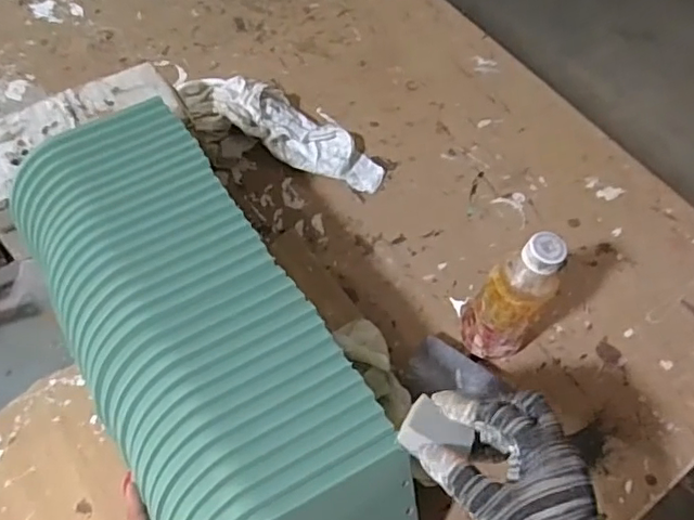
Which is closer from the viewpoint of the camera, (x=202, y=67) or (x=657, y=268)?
(x=657, y=268)

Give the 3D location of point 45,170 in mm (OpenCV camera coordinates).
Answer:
(-272, -81, 536)

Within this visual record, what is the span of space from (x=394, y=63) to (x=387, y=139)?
0.141 meters

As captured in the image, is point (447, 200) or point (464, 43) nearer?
point (447, 200)

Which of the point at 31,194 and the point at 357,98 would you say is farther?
the point at 357,98

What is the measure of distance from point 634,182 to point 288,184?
0.418m

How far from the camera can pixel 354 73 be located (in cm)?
80.9

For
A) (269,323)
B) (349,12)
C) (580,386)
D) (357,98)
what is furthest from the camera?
(349,12)

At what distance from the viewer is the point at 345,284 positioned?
2.106 ft

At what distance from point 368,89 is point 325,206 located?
0.199 m

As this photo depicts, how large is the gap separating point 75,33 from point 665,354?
0.817 meters

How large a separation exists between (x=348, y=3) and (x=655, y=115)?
5.527 ft

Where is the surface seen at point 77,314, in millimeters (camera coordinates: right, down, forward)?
(-217, 44, 479)

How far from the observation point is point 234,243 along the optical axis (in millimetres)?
502

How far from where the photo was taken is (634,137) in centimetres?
211.4

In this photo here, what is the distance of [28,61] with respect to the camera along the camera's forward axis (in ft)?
2.506

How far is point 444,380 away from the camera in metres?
0.571

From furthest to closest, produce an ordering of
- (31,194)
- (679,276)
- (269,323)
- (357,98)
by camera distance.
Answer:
(357,98)
(679,276)
(31,194)
(269,323)

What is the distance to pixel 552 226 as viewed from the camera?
707 millimetres

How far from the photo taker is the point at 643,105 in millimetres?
2196

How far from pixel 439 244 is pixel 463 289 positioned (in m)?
0.062

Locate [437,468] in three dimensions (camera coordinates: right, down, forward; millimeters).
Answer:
(57, 131, 384)

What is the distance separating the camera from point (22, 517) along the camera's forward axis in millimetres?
497
